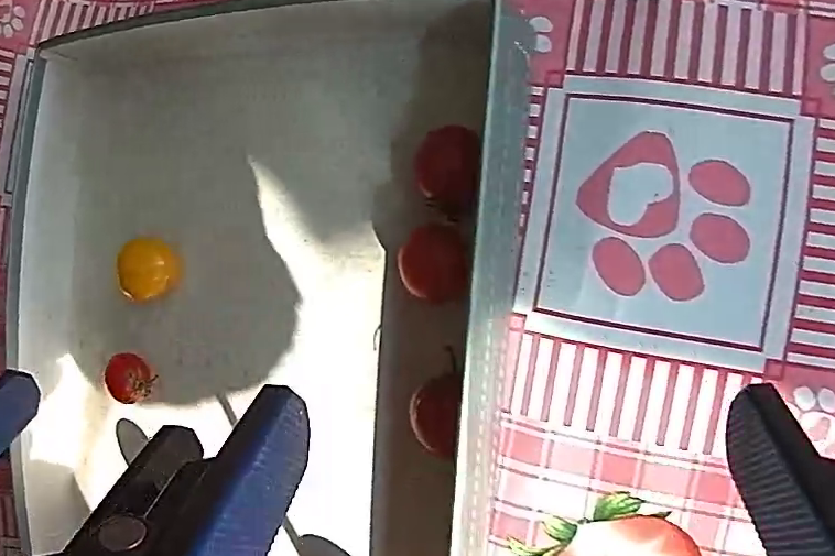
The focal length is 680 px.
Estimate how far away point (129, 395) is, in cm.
22.0
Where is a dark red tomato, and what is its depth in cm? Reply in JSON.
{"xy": [436, 255], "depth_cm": 18.4}
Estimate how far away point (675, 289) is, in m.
0.179
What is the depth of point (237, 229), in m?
0.224
